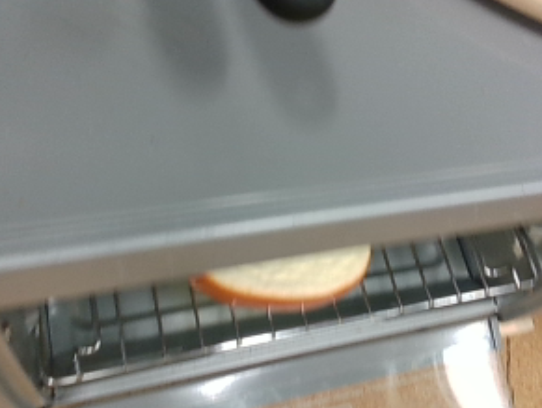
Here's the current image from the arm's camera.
- camera to point (477,244) distance pls
Give it in inches. Round it.
- 15 inches.
- Point to the rack, then give the depth in inches.
- (244,321), 13 inches
